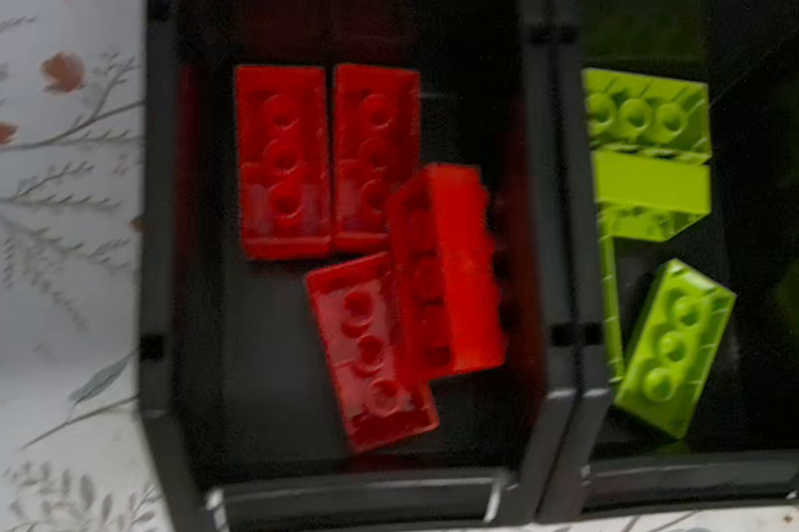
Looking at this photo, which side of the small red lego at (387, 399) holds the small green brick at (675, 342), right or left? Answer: right
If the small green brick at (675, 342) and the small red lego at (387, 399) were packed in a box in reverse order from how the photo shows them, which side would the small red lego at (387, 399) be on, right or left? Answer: right
